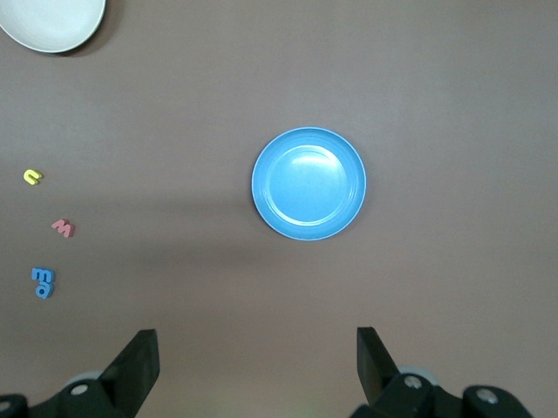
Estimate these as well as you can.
Say the depth of pixel [537, 83]. No need to be exact. Don't use digits. Answer: twenty-two inches
Say the depth of pixel [50, 353]. No need to be exact. Don't use digits. Answer: twenty-six inches
Say the depth of pixel [401, 162]. No need to be exact. Don't use digits. Answer: twenty-three inches
Say the depth of pixel [505, 270]. No need to be exact. Don't use digits. Answer: twenty-five inches
Say the depth of pixel [280, 19]. No need to be exact. Don't use digits. Answer: twenty-two inches
Say the depth of pixel [57, 369]. No need to be exact. Don't use digits. Answer: twenty-seven inches
